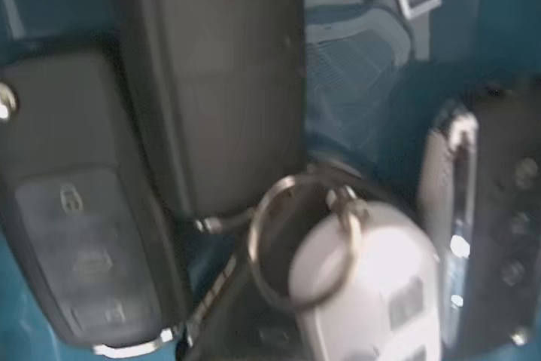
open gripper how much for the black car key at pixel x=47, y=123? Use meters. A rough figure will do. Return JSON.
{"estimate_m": 0.03}
